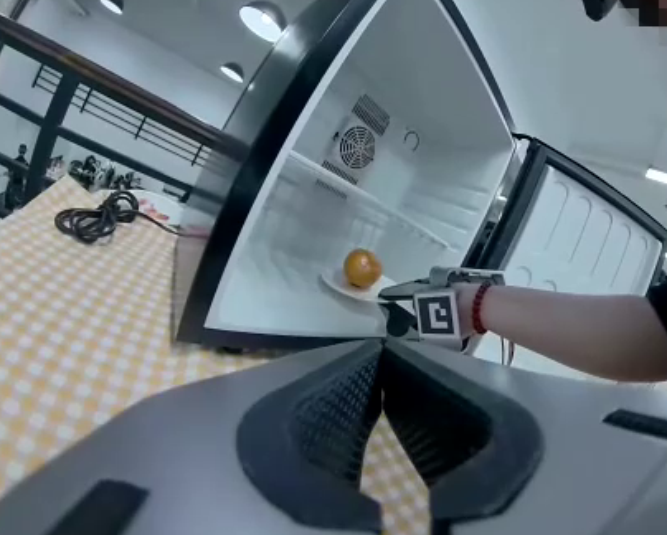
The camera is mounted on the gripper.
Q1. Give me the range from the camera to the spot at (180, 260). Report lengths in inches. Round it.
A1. In this image, the depth of the spot at (180, 260) is roughly 12 inches.

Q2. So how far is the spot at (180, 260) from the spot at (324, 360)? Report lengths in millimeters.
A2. Measured point to point, the spot at (180, 260) and the spot at (324, 360) are 298 millimeters apart.

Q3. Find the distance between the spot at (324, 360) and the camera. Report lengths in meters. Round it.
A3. The range from the camera to the spot at (324, 360) is 0.10 meters.

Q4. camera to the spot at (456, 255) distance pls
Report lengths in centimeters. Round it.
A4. The spot at (456, 255) is at a depth of 43 centimeters.

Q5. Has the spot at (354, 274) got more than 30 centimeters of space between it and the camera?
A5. Yep.

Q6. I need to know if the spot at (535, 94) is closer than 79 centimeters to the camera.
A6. Nope.

